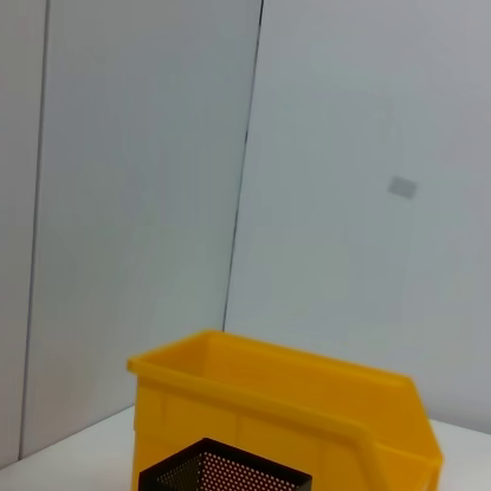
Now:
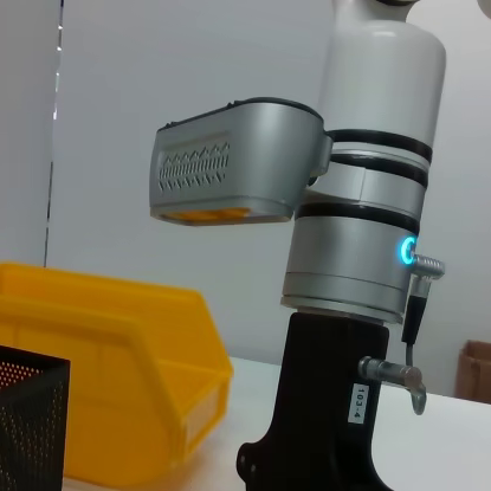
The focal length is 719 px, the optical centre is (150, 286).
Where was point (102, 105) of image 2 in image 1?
[290, 158]
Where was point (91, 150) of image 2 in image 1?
[277, 201]
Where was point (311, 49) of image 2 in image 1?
out of view
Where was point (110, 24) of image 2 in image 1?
[303, 79]
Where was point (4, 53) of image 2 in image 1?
[203, 117]
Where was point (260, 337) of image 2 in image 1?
[450, 397]
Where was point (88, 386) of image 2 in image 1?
hidden
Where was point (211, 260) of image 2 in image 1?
[399, 316]
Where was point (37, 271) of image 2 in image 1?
[241, 341]
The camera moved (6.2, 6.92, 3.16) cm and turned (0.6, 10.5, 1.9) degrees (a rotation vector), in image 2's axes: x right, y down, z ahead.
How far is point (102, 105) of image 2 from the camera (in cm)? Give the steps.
Match in image 1: (290, 158)
Lens distortion: small
With the camera's turn undone = (290, 158) rotated by (-0.6, -10.5, -1.9) degrees = (152, 166)
Shift in y = 166 − 105 = 61 px
Pixels from centre = 166 − 286 = -120 px
Depth = (focal length × move down − pixels from centre × move ahead) ÷ shift = (719 × 6.92 − (-120) × 3.16) ÷ 61 = (4975.48 − (-379.2)) ÷ 61 = 5354.68 ÷ 61 = 87.8 cm
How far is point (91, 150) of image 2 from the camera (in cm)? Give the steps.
Match in image 1: (277, 201)
Lens distortion: small
With the camera's turn undone = (277, 201) rotated by (-0.6, -10.5, -1.9) degrees = (141, 208)
Shift in y = 208 − 150 = 58 px
Pixels from centre = 208 − 286 = -78 px
Depth = (focal length × move down − pixels from centre × move ahead) ÷ shift = (719 × 6.92 − (-78) × 3.16) ÷ 58 = (4975.48 − (-246.48)) ÷ 58 = 5221.96 ÷ 58 = 90.0 cm
